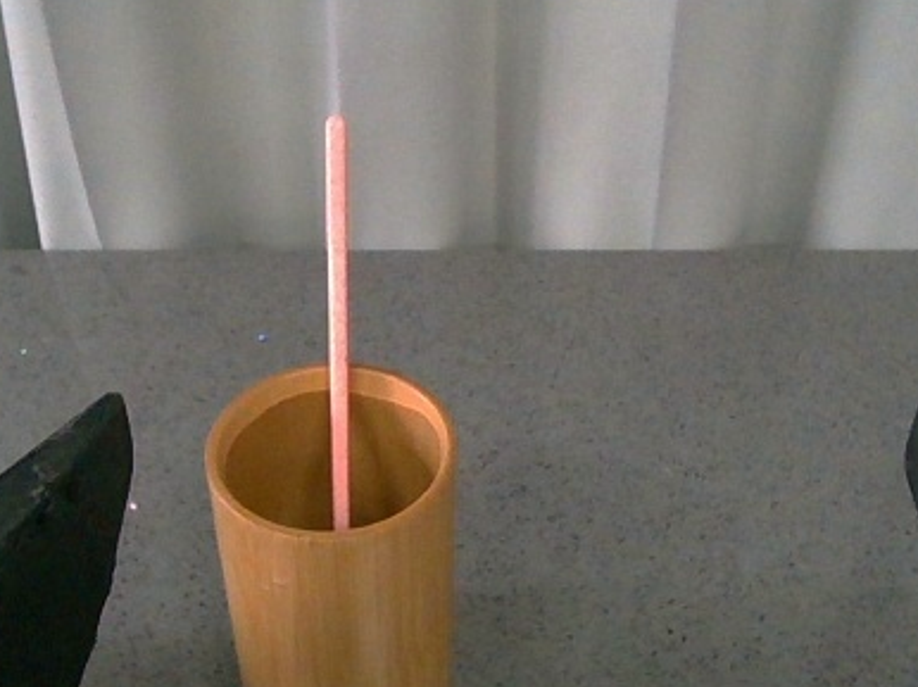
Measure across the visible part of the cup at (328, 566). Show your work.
Actual size ~ 7.6 cm
Opposite edges: (222, 566), (453, 566)
Size in pixels = 453 - 222 = 231 px
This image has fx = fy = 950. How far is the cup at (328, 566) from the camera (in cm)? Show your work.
Distance = focal length * actual size / size in pixels = 950 * 7.6 / 231 = 31.3 cm
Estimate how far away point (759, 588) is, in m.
0.411
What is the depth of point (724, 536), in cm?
43.8
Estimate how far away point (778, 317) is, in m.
0.587
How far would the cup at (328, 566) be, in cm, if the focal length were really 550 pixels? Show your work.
Distance = focal length * actual size / size in pixels = 550 * 7.6 / 231 = 18.1 cm
